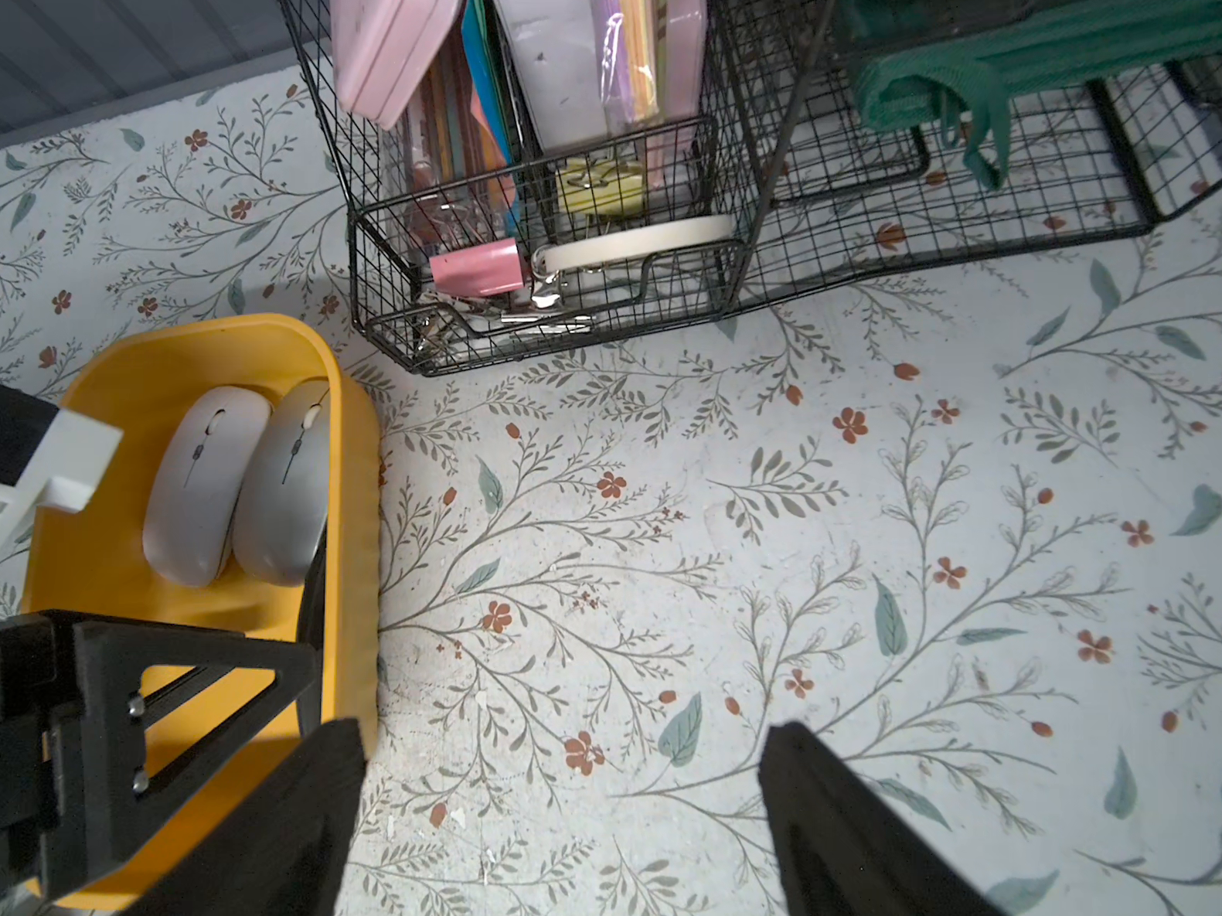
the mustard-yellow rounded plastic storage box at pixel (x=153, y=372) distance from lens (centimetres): 29.4
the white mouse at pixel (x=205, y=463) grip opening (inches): 1.9
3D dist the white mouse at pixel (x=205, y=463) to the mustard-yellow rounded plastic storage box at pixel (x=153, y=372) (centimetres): 5.5
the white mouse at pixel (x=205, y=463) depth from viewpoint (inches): 11.6
